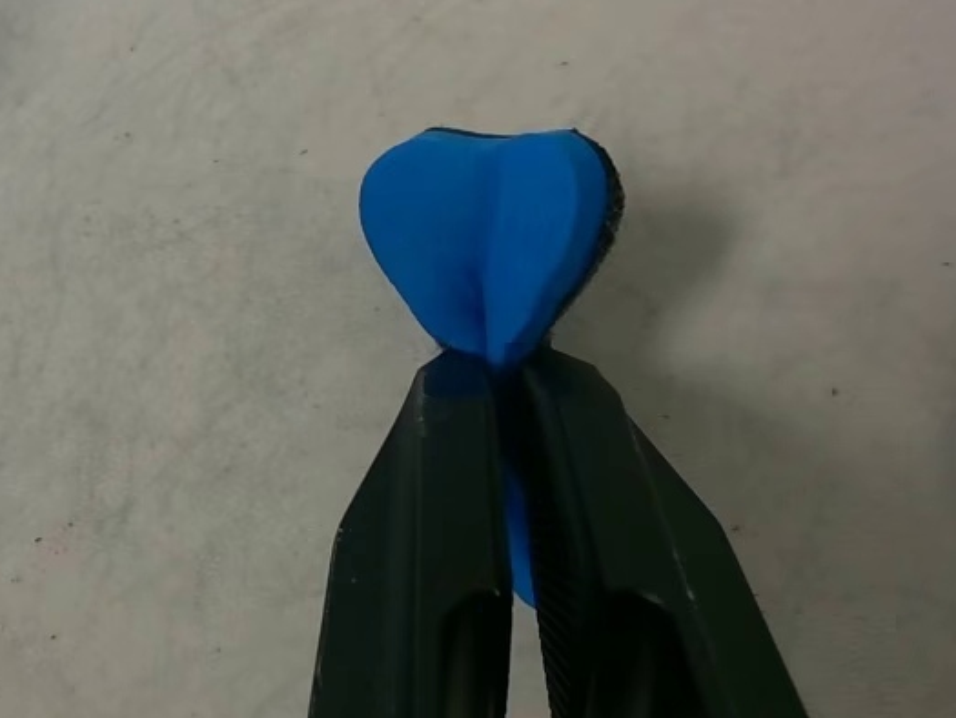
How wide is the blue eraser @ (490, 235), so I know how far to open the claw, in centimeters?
About 3.1 cm across.
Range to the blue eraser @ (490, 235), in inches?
3.6 in.
